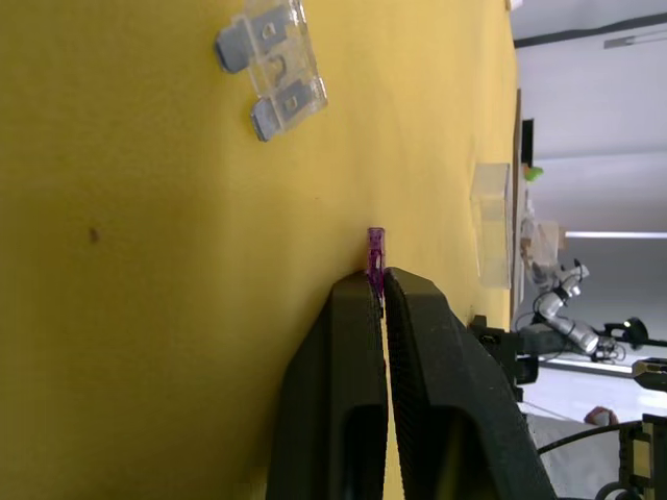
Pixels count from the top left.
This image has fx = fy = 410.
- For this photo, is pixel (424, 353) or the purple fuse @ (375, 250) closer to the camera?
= pixel (424, 353)
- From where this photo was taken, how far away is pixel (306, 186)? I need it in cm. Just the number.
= 7.9
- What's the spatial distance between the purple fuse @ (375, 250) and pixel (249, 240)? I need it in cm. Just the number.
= 4.4
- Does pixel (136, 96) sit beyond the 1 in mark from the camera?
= Yes
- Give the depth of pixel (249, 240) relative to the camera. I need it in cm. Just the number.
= 6.5
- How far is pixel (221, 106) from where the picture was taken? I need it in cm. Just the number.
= 6.0
